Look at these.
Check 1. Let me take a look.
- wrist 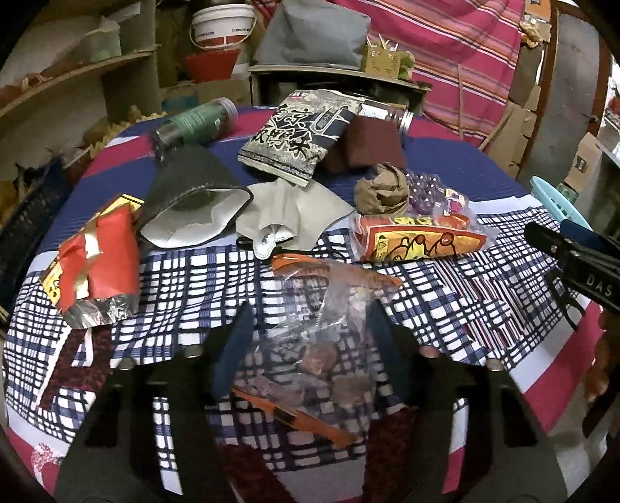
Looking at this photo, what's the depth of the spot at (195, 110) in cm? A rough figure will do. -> 25 cm
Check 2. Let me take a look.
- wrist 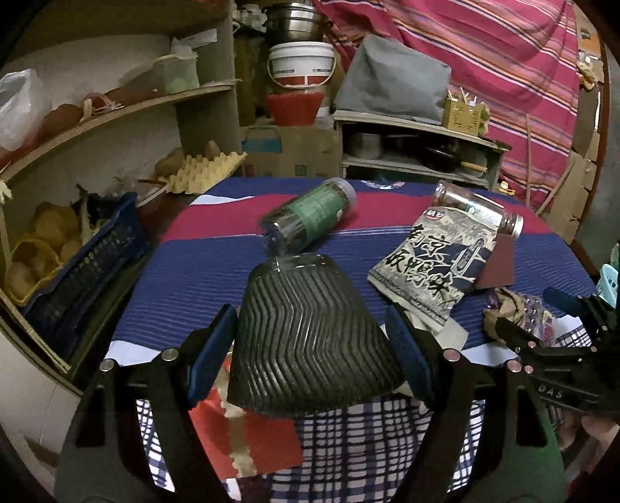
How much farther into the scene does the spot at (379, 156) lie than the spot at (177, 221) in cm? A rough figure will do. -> 64 cm
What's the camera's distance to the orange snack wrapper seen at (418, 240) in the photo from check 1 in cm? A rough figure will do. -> 15 cm
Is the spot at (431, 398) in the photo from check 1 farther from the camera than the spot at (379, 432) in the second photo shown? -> Nope
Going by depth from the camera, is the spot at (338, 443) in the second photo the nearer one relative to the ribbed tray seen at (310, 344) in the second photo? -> Nope
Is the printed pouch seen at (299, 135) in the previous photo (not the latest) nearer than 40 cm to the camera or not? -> Yep
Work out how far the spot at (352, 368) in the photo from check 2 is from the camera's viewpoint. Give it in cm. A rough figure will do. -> 8 cm
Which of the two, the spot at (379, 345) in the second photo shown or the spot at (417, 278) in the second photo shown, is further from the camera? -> The spot at (417, 278) in the second photo shown
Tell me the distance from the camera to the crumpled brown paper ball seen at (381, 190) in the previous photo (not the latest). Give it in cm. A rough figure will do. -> 17 cm
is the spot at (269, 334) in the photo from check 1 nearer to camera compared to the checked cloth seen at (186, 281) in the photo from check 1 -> Yep
